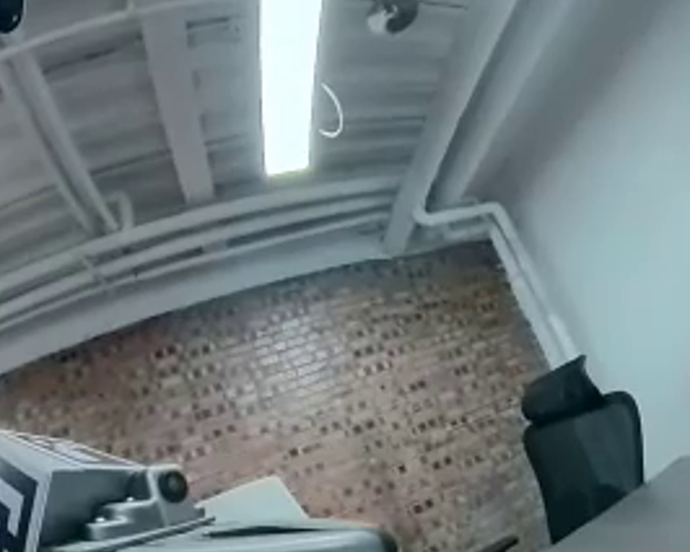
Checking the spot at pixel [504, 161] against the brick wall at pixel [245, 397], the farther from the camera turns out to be the spot at pixel [504, 161].
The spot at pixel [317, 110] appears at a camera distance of 7.2 ft.
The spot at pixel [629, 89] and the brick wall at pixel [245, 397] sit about 8.0 ft from each other.
